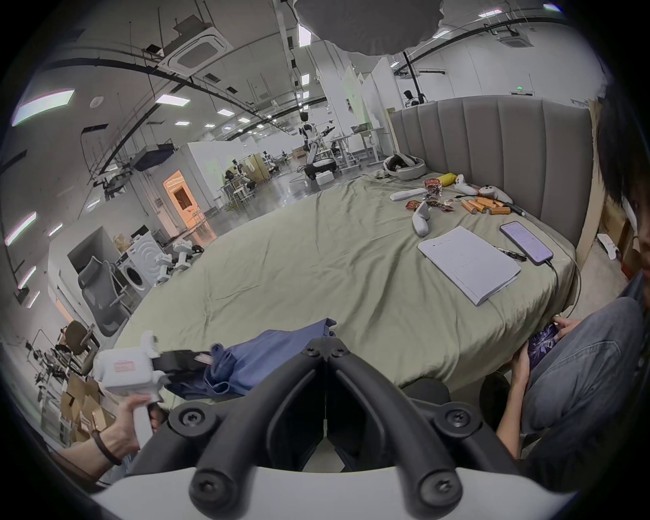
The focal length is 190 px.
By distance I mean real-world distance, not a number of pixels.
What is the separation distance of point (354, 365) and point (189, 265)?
1.292 metres

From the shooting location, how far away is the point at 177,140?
16.409 ft

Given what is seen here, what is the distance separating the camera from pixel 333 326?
355 millimetres

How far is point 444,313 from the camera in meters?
0.288

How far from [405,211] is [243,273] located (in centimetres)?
60.8

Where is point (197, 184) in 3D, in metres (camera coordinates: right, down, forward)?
(-4.817, -2.857, 5.877)

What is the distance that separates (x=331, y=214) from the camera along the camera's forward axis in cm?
79.1

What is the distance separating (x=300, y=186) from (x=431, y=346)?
4.485 meters

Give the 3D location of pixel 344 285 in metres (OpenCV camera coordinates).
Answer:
(0.045, 0.058, 0.434)

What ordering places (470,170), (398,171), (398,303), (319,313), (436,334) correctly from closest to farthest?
1. (436,334)
2. (398,303)
3. (319,313)
4. (470,170)
5. (398,171)

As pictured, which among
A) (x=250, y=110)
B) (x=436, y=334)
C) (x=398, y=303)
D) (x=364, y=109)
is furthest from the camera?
(x=250, y=110)

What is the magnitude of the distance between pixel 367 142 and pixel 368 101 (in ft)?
4.343

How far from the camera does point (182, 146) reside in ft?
16.688

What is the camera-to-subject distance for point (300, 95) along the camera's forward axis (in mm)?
5448

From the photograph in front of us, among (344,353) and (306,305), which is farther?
(306,305)

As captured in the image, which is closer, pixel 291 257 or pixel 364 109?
pixel 291 257

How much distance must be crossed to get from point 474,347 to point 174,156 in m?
8.773

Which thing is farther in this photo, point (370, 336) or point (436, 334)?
point (370, 336)

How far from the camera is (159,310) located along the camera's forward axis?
0.694 metres

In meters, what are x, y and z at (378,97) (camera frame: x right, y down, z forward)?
(0.973, -2.966, 2.600)

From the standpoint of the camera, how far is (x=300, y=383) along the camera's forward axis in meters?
0.070

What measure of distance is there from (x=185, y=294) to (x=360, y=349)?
79.7 centimetres

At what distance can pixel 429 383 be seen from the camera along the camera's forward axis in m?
0.217
